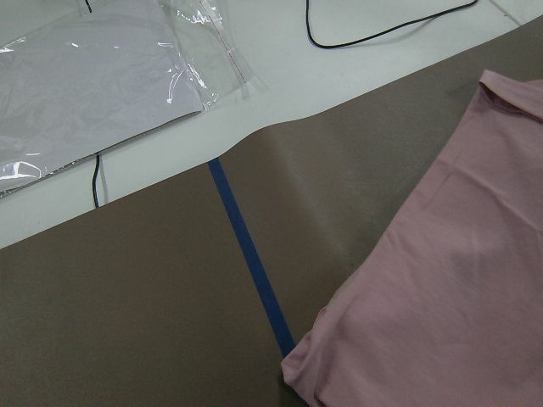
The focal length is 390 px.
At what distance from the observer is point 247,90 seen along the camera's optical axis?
51.4 cm

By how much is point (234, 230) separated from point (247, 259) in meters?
0.03

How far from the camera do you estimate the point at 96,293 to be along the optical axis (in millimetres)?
295

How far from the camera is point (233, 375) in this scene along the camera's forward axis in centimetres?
25.2

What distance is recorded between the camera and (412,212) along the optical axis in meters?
0.28

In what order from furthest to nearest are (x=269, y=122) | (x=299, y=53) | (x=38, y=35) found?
(x=38, y=35)
(x=299, y=53)
(x=269, y=122)

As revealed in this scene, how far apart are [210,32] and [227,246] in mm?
406

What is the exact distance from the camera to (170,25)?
1.961 feet

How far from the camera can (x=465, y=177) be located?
29.0cm

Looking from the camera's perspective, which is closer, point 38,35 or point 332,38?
point 332,38

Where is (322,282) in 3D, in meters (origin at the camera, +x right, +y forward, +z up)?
(0.035, 0.270, -0.053)

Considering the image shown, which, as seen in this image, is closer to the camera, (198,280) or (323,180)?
(198,280)

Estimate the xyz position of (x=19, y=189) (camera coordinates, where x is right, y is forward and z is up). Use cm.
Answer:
(-31.8, 49.5, 2.1)

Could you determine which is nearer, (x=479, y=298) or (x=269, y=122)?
(x=479, y=298)

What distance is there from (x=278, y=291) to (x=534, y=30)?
1.043 feet

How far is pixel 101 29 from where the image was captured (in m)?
0.61

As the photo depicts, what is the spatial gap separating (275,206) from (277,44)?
0.33 metres

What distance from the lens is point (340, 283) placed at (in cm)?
26.8

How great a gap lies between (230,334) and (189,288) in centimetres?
4.6

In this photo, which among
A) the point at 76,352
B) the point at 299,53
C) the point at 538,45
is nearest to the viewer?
the point at 76,352

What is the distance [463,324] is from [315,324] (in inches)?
3.60

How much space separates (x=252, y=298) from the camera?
0.897ft

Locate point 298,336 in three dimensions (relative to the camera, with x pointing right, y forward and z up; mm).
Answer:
(17, 256, -85)
